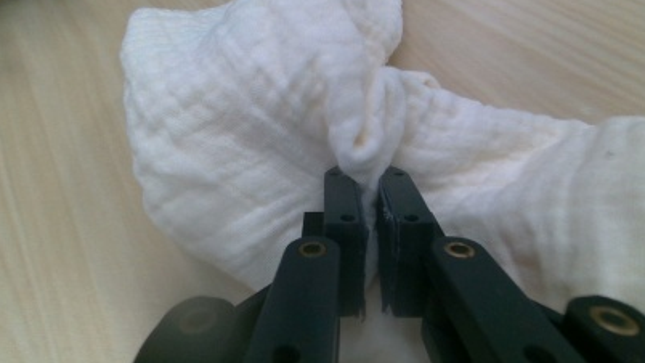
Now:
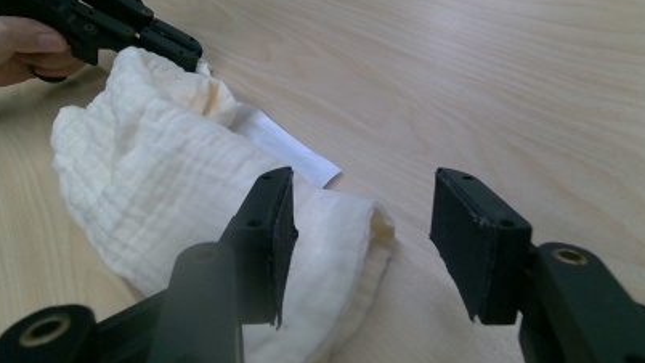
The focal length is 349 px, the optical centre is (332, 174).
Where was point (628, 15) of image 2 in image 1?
out of view
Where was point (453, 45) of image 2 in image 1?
[578, 28]
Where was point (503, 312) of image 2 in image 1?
on the gripper
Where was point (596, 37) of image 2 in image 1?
out of view
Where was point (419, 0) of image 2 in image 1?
out of view
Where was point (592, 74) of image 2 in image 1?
out of view
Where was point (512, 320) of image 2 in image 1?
on the gripper
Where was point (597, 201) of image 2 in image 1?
out of view
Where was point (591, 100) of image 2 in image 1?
out of view
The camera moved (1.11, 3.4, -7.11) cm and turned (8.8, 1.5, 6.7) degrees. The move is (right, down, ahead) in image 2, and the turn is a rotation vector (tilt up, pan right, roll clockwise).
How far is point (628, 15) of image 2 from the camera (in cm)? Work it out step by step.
Match in image 1: out of view, so can't triangulate
Depth by eye ≈ 19.3 cm
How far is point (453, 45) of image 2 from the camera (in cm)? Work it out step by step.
Match in image 1: (578, 28)
Lens distortion: small
With the camera's turn undone = (578, 28) rotated by (-8.8, -1.5, -6.7) degrees = (537, 65)
Parallax in x = 537 - 453 = 84 px
Pixels from centre = 537 - 332 = 205 px
Depth = (focal length * move right - pixels from centre * move ahead) / parallax = (349 * 1.11 - 205 * (-7.11)) / 84 = (387.39 - (-1457.55)) / 84 = 1844.94 / 84 = 22.0 cm
